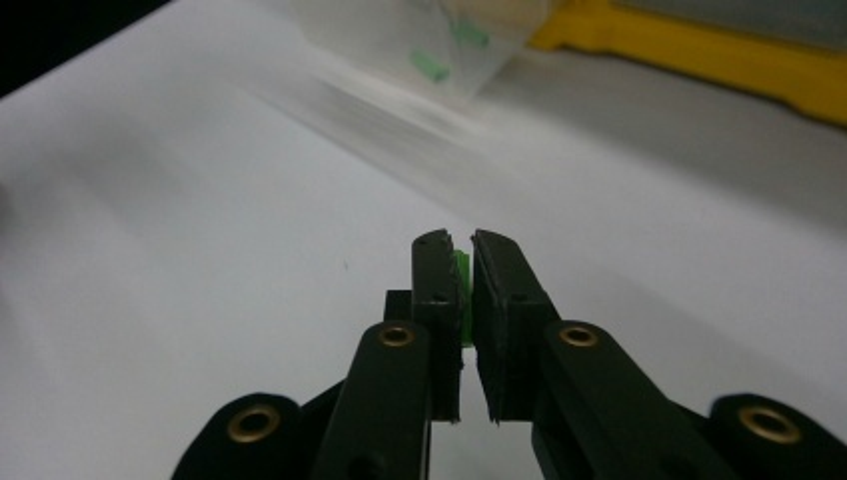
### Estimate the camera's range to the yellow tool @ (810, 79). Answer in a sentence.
Along the camera's viewing axis, the yellow tool @ (810, 79) is 0.164 metres out.

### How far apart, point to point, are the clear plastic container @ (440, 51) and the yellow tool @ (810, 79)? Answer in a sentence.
From the clear plastic container @ (440, 51) to the yellow tool @ (810, 79) it is 0.141 metres.

